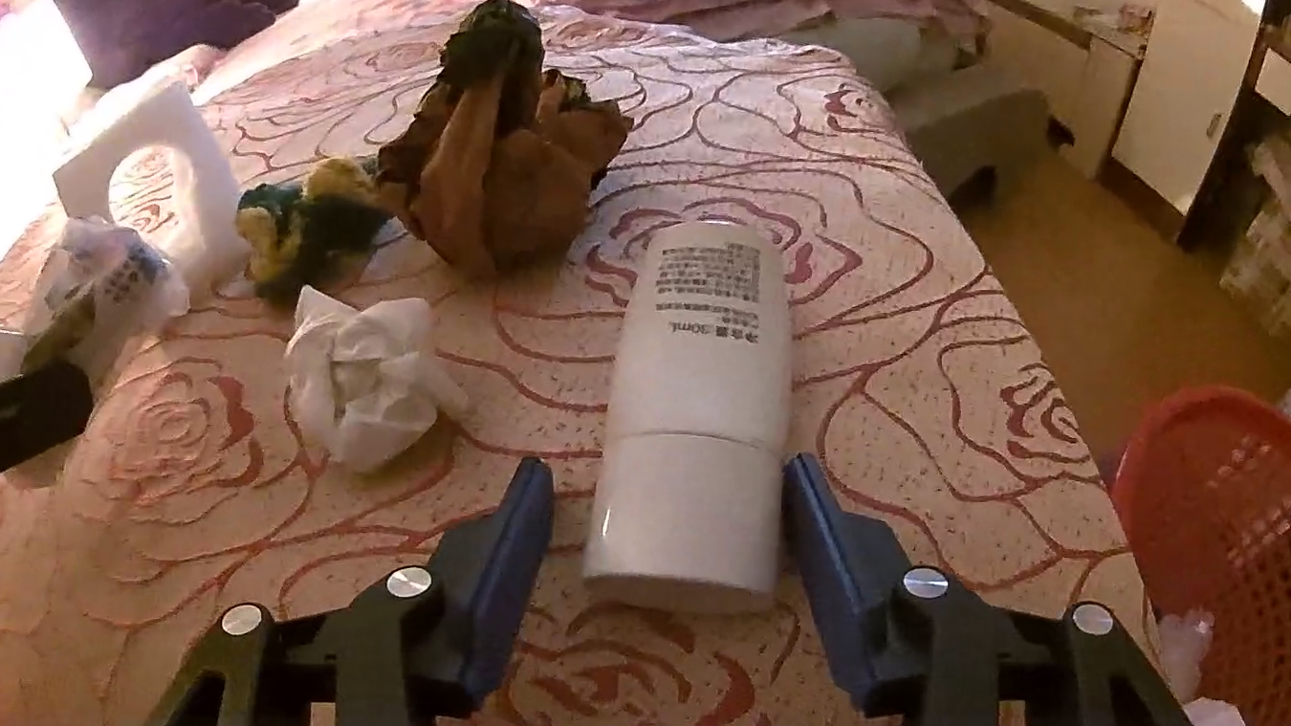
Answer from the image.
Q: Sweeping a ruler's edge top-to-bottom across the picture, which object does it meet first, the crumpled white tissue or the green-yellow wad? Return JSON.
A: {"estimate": "the green-yellow wad"}
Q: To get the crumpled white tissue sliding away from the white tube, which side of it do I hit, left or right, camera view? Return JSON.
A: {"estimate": "right"}
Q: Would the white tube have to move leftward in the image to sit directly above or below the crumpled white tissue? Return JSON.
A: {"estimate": "yes"}
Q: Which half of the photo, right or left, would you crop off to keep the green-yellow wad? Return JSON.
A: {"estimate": "right"}
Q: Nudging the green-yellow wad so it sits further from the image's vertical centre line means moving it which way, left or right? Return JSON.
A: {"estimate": "left"}
